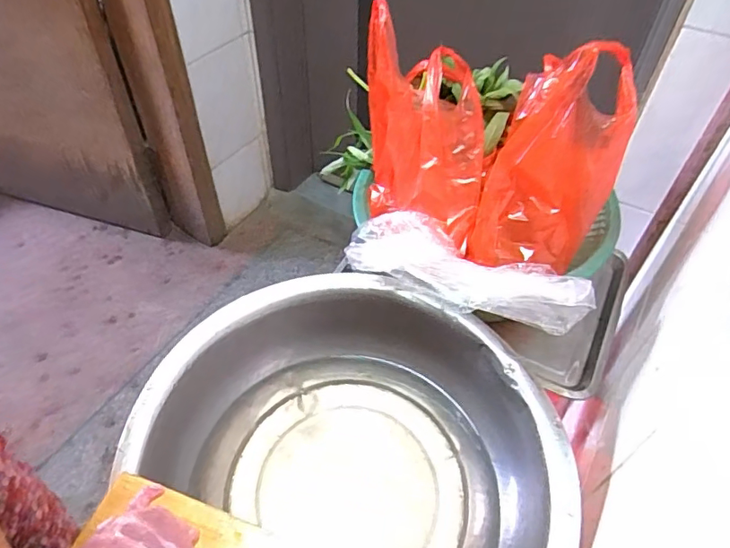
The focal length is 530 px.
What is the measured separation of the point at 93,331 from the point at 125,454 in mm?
1011

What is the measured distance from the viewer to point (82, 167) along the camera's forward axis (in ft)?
4.735

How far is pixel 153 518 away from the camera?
1.414 ft

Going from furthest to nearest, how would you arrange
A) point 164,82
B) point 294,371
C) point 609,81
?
point 164,82
point 294,371
point 609,81

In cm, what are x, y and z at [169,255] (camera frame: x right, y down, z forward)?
(-57.2, -5.5, 154.4)

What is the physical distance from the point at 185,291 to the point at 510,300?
109.3 cm

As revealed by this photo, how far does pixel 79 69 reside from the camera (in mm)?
1286

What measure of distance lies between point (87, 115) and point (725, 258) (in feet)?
4.756

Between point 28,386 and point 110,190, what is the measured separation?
0.550m

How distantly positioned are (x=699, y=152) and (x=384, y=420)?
23.34 inches

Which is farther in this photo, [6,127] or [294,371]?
[6,127]

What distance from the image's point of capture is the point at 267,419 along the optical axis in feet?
2.111

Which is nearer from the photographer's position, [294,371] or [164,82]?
[294,371]

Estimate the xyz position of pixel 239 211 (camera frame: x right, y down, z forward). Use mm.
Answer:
(-404, -203, 1704)

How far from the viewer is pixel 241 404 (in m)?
0.646

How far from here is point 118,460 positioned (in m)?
0.504

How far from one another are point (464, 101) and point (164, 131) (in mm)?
952

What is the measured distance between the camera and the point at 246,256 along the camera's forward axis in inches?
59.97

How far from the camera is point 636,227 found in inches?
37.53

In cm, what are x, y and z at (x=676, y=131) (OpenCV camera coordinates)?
(49.5, -22.7, 83.9)

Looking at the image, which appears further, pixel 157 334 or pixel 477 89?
pixel 157 334

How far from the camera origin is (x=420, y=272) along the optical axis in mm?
611

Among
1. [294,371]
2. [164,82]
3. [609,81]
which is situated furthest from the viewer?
[164,82]
